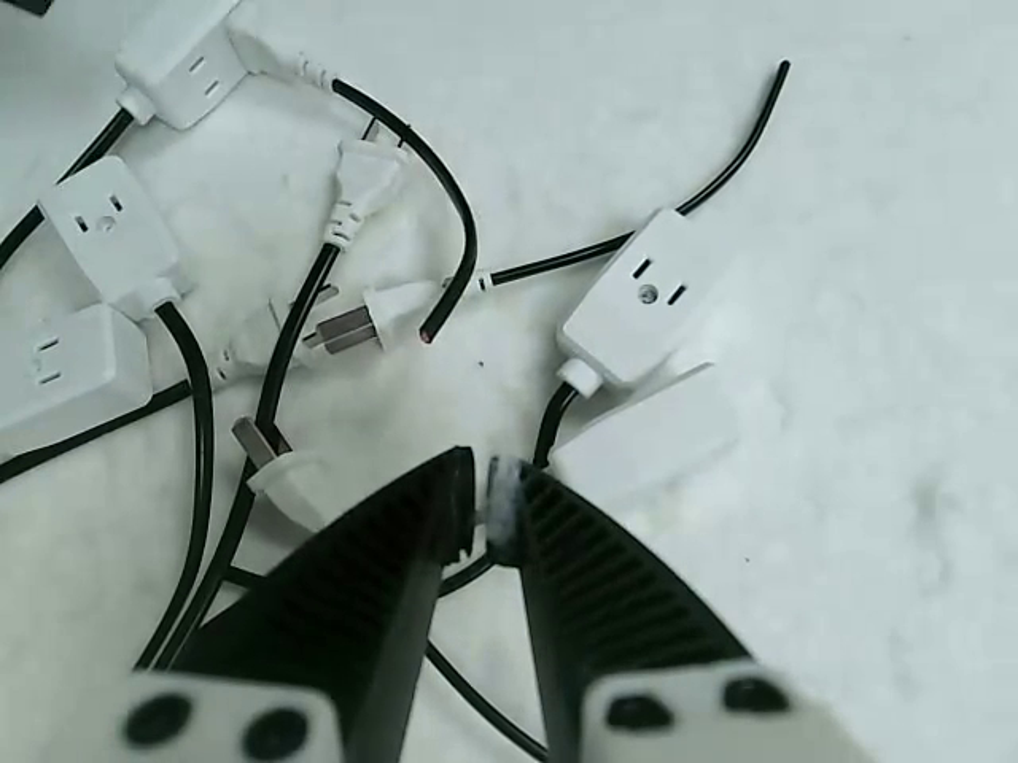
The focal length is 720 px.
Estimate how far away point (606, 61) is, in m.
0.252
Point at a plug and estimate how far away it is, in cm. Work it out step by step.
Pixel: (104, 215)
Edge pixels: (80, 266), (158, 215)
Span in pixels = sqrt((158 - 80)^2 + (266 - 215)^2) = 93 px
True span: about 2.8 cm
Distance = focal length * true span / span in pixels = 720 * 2.8 / 93 = 21.7 cm
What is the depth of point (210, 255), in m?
0.242
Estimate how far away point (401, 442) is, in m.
0.214
